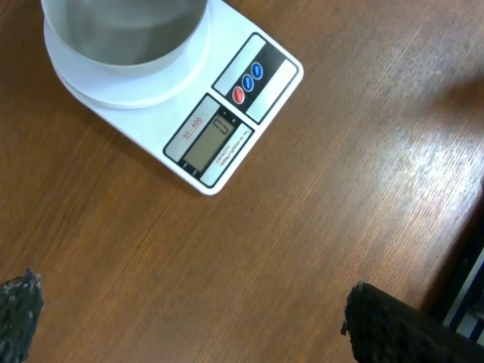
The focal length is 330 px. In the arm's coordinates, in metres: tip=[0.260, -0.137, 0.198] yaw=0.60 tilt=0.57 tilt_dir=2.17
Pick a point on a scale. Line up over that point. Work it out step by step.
Scale: at (195, 111)
Where the gripper would land: (197, 243)
Error right in the picture: about -0.003 m
Error up in the picture: about 0.117 m
Picture right, in the arm's axes = (cos(yaw), sin(yaw)) = (cos(0.60), sin(0.60)) = (0.825, 0.565)
Picture up, in the arm's axes = (-sin(yaw), cos(yaw)) = (-0.565, 0.825)
Move = error right * picture right + error up * picture up = -0.003 * (0.825, 0.565) + 0.117 * (-0.565, 0.825) = (-0.069, 0.095) m
Target = tip + move = (0.260, -0.137) + (-0.069, 0.095) = (0.191, -0.042) m
Distance to move = sqrt((-0.069)^2 + 0.095^2) = 0.117 m
Lined up before the move (within 0.02 m)? 0.117 >= 0.02, so no
